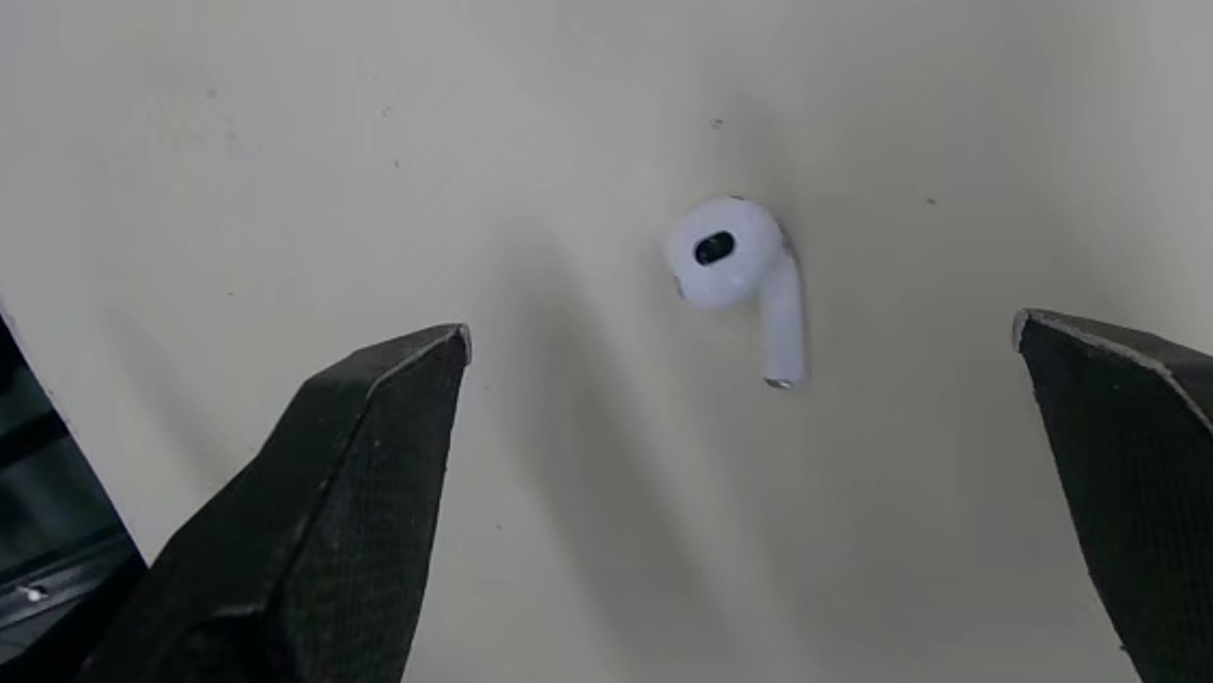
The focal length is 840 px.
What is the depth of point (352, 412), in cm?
7.1
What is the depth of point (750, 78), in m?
0.125
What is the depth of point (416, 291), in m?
0.137
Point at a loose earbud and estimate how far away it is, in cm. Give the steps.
Pixel: (733, 268)
Opposite edges: (704, 204), (795, 385)
Apparent span = sqrt((795 - 704)^2 + (385 - 204)^2) = 203 px
True span ≈ 3.2 cm
Distance from the camera = focal length * true span / apparent span = 840 * 3.2 / 203 = 13.2 cm
